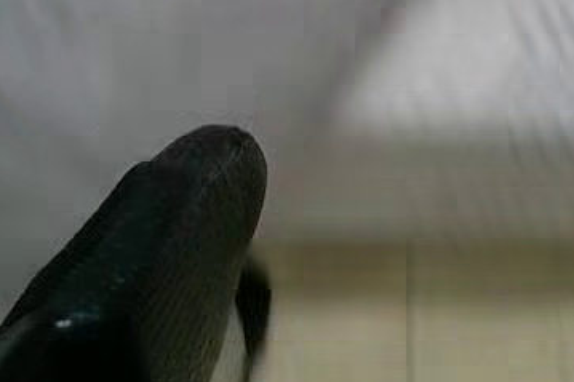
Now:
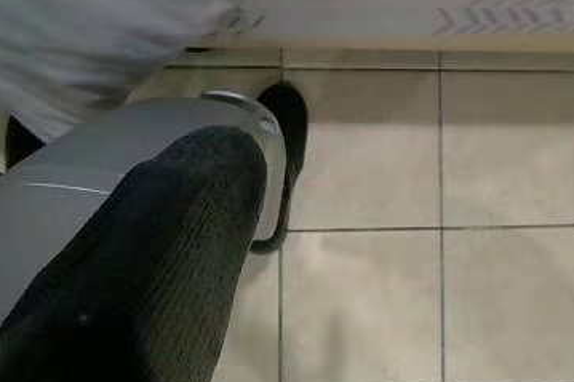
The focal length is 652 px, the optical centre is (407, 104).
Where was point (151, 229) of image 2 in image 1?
on the gripper
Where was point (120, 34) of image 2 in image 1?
hidden
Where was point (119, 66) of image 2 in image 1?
hidden
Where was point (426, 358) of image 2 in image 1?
out of view
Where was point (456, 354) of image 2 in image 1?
out of view
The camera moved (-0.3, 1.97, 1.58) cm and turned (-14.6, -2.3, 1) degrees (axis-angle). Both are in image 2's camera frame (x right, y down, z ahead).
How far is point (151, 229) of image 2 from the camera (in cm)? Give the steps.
Match in image 1: it moves with the camera, so can't triangulate
Estimated depth ≈ 6.9 cm
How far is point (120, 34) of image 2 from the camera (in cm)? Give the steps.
Match in image 1: hidden, so can't triangulate
Estimated depth ≈ 30.2 cm
